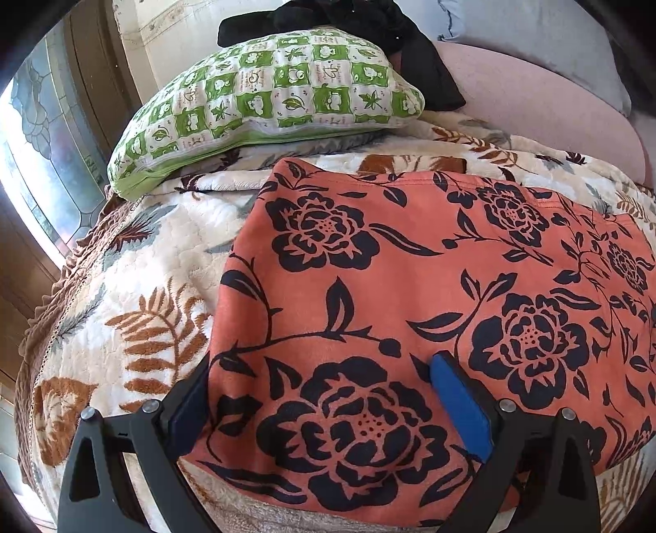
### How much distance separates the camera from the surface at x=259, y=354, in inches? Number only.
4.1

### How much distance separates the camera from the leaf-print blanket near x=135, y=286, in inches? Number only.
8.2

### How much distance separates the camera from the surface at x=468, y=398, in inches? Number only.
2.9

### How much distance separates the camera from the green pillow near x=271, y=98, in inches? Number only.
9.5

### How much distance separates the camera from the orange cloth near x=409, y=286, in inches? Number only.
5.2

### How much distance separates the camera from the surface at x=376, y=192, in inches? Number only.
7.8

